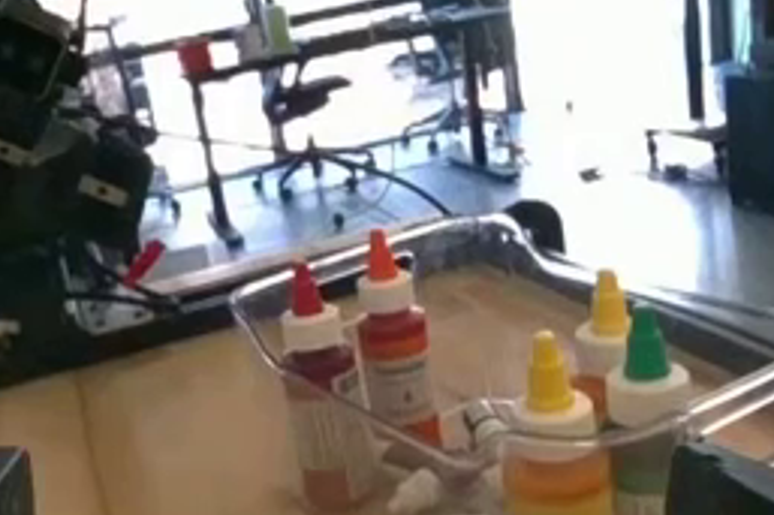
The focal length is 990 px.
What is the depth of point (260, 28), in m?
4.64
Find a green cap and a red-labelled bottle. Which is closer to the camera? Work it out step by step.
Green cap: at (652, 365), depth ≈ 33.3 cm
Red-labelled bottle: at (329, 429), depth ≈ 47.8 cm
Comparison: 33.3 < 47.8
Closer: green cap
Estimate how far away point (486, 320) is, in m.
0.69
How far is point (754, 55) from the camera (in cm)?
358.3
